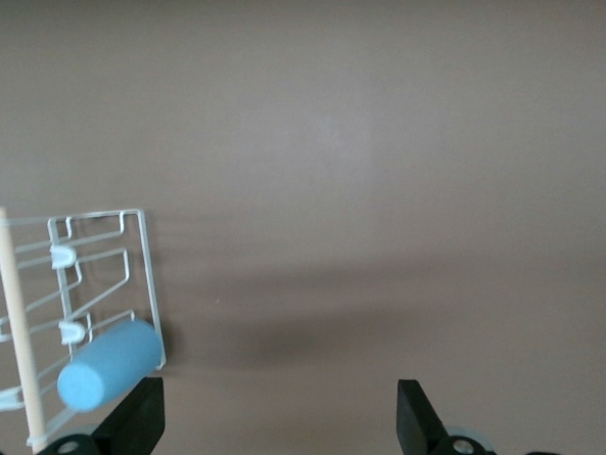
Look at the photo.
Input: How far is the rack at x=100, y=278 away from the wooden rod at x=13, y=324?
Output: 172 mm
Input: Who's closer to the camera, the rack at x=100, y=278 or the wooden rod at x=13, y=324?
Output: The wooden rod
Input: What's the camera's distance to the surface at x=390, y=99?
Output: 523 mm
